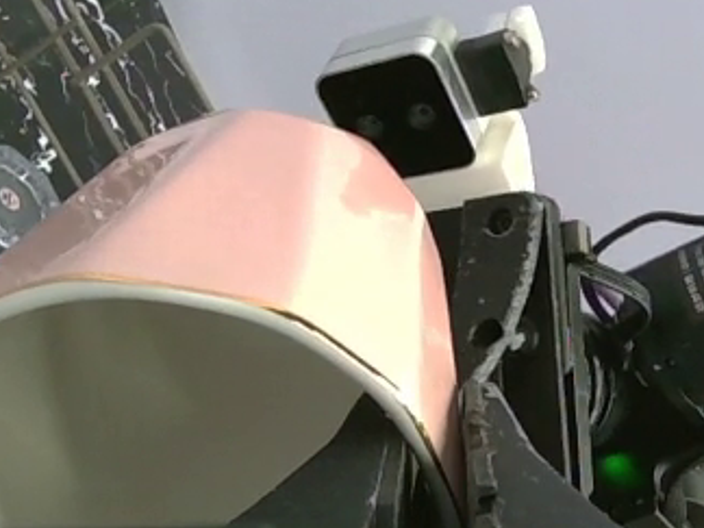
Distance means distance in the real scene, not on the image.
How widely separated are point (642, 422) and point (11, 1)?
653mm

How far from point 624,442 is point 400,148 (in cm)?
14.1

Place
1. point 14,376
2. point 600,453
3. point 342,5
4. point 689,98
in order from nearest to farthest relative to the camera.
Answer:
1. point 14,376
2. point 600,453
3. point 689,98
4. point 342,5

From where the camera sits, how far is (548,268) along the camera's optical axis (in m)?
0.220

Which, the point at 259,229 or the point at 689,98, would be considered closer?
the point at 259,229

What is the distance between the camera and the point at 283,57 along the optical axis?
3.099 feet

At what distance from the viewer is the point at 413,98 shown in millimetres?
254

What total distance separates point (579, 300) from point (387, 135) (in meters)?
0.079

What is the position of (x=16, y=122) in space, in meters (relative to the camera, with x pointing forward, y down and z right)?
(0.693, -0.109, -0.258)

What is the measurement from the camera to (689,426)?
299 mm

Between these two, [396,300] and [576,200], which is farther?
[576,200]

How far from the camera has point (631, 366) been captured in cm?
29.1

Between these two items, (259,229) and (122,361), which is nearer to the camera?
(259,229)

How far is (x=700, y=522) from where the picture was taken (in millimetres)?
317

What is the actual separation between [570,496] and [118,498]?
98 millimetres

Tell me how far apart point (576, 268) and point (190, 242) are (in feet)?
0.498

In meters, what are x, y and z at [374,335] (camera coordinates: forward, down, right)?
(0.118, 0.010, 0.003)

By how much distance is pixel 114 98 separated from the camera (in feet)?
2.634

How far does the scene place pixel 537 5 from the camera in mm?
824

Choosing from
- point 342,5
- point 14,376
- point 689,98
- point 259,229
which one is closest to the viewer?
point 259,229

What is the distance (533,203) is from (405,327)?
0.356ft

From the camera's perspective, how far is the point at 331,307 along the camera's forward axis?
0.379ft

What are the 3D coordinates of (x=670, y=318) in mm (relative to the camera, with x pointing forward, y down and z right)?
(278, 18, 108)
